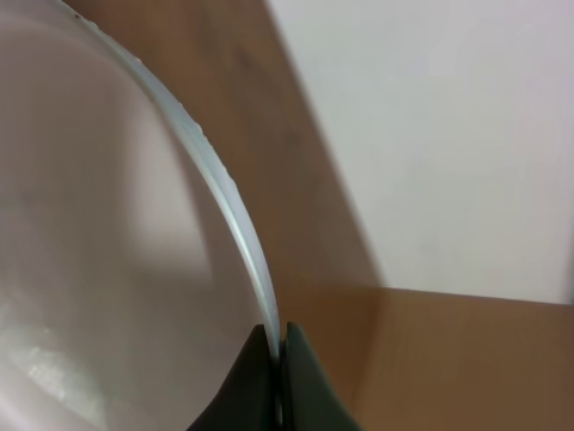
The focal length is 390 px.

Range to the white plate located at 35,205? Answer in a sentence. In this image, the depth of the white plate located at 35,205 is roughly 10.9 cm.
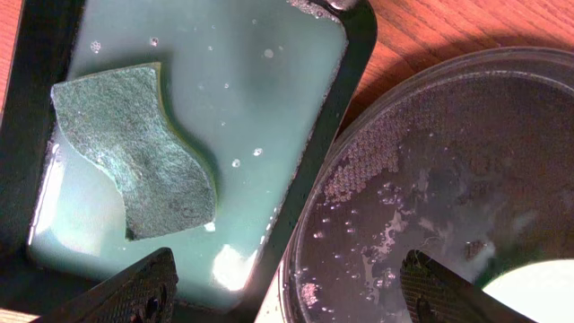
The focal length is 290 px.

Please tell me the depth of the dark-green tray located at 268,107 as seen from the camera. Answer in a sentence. From the lens, the dark-green tray located at 268,107 is about 21.6 cm away.
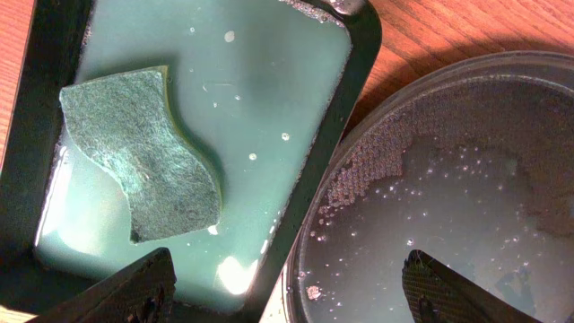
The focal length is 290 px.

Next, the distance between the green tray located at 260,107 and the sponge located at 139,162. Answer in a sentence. The sponge located at 139,162 lies at a distance from the green tray located at 260,107 of about 9.1 cm.
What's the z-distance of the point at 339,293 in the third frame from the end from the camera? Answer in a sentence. The point at 339,293 in the third frame from the end lies at roughly 68.8 cm from the camera.
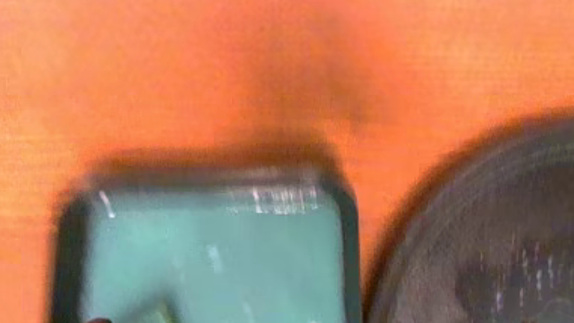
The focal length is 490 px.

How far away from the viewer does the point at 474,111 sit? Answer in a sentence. The camera sees the point at 474,111 at a depth of 35.3 cm.
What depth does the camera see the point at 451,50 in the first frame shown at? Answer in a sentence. Looking through the camera, the point at 451,50 in the first frame shown is about 45.6 cm away.
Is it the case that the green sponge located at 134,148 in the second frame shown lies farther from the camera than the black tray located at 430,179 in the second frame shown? No.
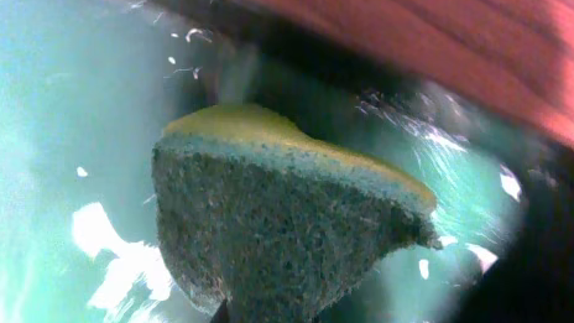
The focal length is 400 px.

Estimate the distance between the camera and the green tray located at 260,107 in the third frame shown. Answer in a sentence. The depth of the green tray located at 260,107 in the third frame shown is 21.6 cm.
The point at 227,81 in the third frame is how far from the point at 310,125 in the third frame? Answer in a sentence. The real-world distance between the point at 310,125 in the third frame and the point at 227,81 in the third frame is approximately 6.9 cm.
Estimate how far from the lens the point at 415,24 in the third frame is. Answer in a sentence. The estimated depth of the point at 415,24 in the third frame from the camera is 21.7 cm.
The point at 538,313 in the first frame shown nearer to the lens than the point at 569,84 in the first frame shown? No.
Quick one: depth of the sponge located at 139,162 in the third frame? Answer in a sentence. The z-distance from the camera to the sponge located at 139,162 in the third frame is 19.4 cm.
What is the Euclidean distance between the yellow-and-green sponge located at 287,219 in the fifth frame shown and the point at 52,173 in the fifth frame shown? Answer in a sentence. The distance separating the yellow-and-green sponge located at 287,219 in the fifth frame shown and the point at 52,173 in the fifth frame shown is roughly 7.4 cm.
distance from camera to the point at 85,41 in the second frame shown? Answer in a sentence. The camera sees the point at 85,41 in the second frame shown at a depth of 19.2 cm.
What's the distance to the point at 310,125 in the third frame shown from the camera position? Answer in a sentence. Measured from the camera, the point at 310,125 in the third frame shown is 22.3 cm away.
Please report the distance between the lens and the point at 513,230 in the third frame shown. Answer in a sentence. The point at 513,230 in the third frame shown sits 26.2 cm from the camera.
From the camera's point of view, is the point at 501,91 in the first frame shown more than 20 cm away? Yes.
